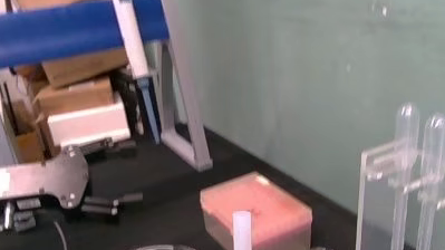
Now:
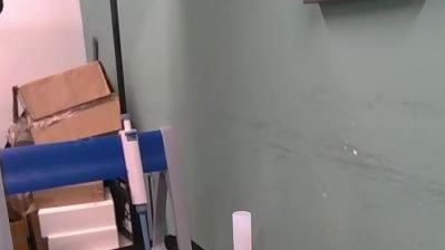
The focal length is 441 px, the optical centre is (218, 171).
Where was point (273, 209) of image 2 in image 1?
[291, 92]
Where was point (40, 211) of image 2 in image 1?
[50, 119]
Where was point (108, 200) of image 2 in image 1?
[118, 104]
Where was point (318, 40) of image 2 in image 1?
out of view
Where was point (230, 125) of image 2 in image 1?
[240, 3]
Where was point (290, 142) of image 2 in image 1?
[308, 11]
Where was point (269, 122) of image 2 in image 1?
out of view
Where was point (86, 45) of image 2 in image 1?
out of view
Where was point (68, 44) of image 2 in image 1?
out of view
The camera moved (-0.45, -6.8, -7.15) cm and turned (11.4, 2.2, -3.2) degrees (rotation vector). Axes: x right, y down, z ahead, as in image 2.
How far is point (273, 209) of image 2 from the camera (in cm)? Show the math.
Same point in image 1: (291, 92)
Lens distortion: small
Without the rotation = (291, 92) rotated by (-11.4, -2.2, 3.2) degrees = (275, 184)
Shift in y = 184 − 209 = -25 px
Pixels from centre = 184 − 171 = 13 px
Depth = (focal length × move down − pixels from centre × move ahead) / shift = (441 × (-6.8) − 13 × (-7.15)) / (-25) = (-2998.8 − (-92.95)) / (-25) = -2905.85 / (-25) = 116.2 cm
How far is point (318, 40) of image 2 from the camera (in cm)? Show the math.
Same point in image 1: out of view, so can't triangulate
Estimated depth ≈ 90.1 cm
